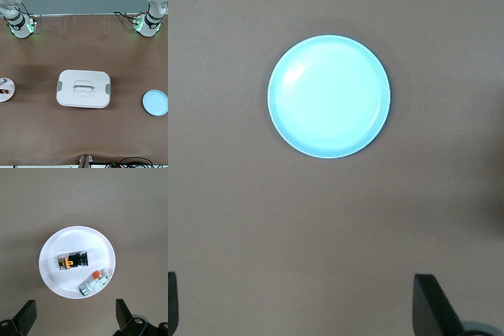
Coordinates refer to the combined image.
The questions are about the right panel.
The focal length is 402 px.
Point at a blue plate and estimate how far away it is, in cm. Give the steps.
Position in the image: (330, 96)
Endpoints: (267, 97), (390, 97)
Size in the image = 390 − 267 = 123 px
Physical size ≈ 18.7 cm
Depth = focal length × physical size / size in the image = 402 × 18.7 / 123 = 61.1 cm
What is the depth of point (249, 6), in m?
0.614
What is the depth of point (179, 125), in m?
0.641
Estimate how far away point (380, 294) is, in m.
0.658
